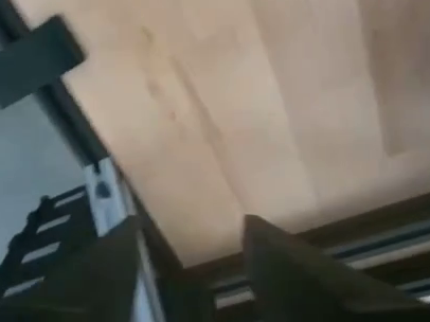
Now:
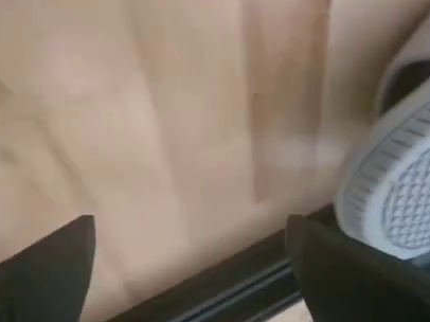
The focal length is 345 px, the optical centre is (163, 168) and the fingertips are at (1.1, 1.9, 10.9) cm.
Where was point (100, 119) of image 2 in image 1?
[221, 60]
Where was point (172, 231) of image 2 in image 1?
[296, 185]
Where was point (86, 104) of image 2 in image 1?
[209, 46]
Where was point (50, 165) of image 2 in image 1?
[183, 98]
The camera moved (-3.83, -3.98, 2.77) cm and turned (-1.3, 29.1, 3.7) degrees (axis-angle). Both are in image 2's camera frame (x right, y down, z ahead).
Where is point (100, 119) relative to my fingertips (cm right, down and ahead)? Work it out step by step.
In image 1: (221, 60)
Lens distortion: small
Corrected for the turn = (221, 60) rotated by (1.3, -29.1, -3.7) degrees = (32, 48)
Shift in y = 48 - 119 = -71 px
Pixels from centre = 48 - 168 = -120 px
Depth = (focal length * move down - pixels from centre * move ahead) / shift = (345 * (-3.98) - (-120) * 2.77) / (-71) = (-1373.1 - (-332.4)) / (-71) = -1040.7 / (-71) = 14.7 cm
Right of the camera = (x - centre x) * depth / focal length = (100 - 163) * 14.7 / 345 = -2.7 cm
Down from the camera = (y - centre y) * depth / focal length = (119 - 168) * 14.7 / 345 = -2.1 cm
From the fingertips = (right, down, depth) - fingertips = (-2.7, -2.1, 14.7) - (1.1, 1.9, 10.9) = (-3.8, -4.0, 3.8) cm
Between the fingers? no
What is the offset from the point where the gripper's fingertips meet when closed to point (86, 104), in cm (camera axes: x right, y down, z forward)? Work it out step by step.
In image 1: (209, 46)
Lens distortion: small
Corrected for the turn = (209, 46) rotated by (1.3, -29.1, -3.7) degrees = (17, 31)
Shift in y = 31 - 104 = -73 px
Pixels from centre = 31 - 168 = -137 px
Depth = (focal length * move down - pixels from centre * move ahead) / shift = (345 * (-3.98) - (-137) * 2.77) / (-73) = (-1373.1 - (-379.49)) / (-73) = -993.61 / (-73) = 13.6 cm
Right of the camera = (x - centre x) * depth / focal length = (86 - 163) * 13.6 / 345 = -3.0 cm
Down from the camera = (y - centre y) * depth / focal length = (104 - 168) * 13.6 / 345 = -2.5 cm
From the fingertips = (right, down, depth) - fingertips = (-3.0, -2.5, 13.6) - (1.1, 1.9, 10.9) = (-4.1, -4.4, 2.7) cm
Between the fingers? no
